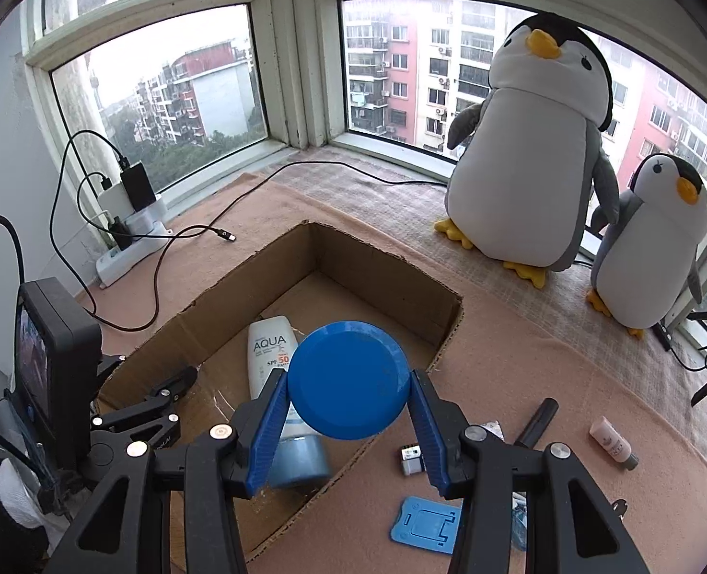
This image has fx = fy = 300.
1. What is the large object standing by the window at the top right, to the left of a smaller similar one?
A penguin plush toy
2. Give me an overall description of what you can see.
You are working by a corner with large windows that look out on apartment buildings and trees. Your gripper is holding a round blue object above an open box that contains a white sunscreen bottle, and a few small items lie on the pinkish cloth to the right. Two penguin plush toys stand by the window, and a power strip with plugs and cables is on the left.
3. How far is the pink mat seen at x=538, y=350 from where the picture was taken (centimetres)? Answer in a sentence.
The pink mat seen at x=538, y=350 sits about 24.2 cm away.
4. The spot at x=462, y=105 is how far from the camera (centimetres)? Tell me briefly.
Looks like 36.9 cm.
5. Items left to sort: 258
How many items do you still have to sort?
258 items
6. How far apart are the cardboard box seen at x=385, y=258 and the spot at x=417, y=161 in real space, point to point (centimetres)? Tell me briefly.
Roughly 30.5 cm in a straight line.
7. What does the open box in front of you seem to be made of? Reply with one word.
Cardboard
